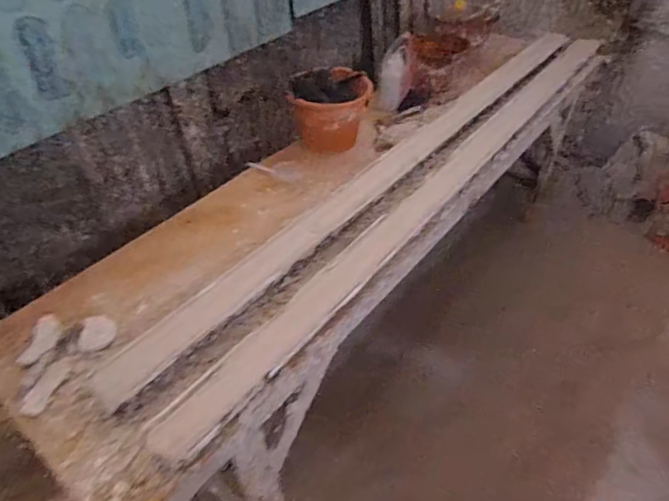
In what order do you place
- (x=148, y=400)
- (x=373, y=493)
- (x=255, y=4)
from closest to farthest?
(x=148, y=400)
(x=373, y=493)
(x=255, y=4)

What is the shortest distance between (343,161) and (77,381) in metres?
0.932

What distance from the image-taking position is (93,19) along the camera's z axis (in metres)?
1.345

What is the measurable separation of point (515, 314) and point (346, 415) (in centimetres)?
85.7

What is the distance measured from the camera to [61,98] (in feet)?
4.433

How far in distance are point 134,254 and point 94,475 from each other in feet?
1.852

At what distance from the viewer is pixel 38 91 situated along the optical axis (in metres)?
1.322

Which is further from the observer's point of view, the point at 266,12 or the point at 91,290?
the point at 266,12

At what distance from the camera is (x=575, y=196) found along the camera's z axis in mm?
2562

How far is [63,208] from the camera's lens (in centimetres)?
158.9

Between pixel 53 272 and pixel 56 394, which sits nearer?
pixel 56 394

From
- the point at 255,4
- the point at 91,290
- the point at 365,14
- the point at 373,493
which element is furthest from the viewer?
the point at 365,14

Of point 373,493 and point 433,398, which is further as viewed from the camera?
point 433,398

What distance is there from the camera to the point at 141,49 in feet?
4.876

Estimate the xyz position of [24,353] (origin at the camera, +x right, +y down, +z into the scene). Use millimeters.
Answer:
(-668, 223, 1014)

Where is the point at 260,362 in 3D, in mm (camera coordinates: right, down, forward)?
(-143, 215, 905)

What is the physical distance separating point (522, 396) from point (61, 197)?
1.880 meters

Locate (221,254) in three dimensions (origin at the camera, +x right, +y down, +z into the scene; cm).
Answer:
(-29.8, 1.0, 124.1)

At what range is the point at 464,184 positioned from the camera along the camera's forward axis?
52.90 inches

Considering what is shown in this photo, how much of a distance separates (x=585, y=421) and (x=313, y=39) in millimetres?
1931

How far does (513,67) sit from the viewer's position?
1.923 meters

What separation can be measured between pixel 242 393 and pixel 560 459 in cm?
140.7

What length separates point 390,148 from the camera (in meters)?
1.508
